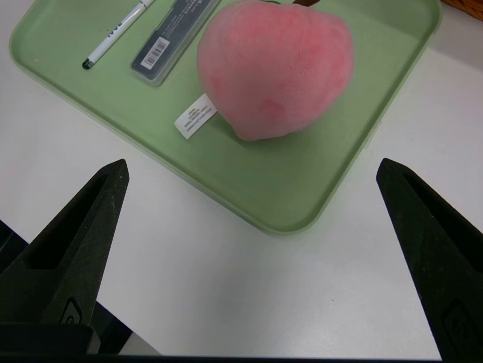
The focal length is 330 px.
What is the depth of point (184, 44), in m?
0.325
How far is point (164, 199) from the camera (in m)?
0.312
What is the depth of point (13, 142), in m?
0.349
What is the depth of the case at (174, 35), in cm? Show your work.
Actual size ≈ 3.7 cm
Edge pixels: (158, 24), (188, 45)
Size in the image = √((188 − 158)² + (45 − 24)²) = 37 px
Depth = focal length × actual size ÷ size in the image = 330 × 3.7 ÷ 37 = 33.0 cm
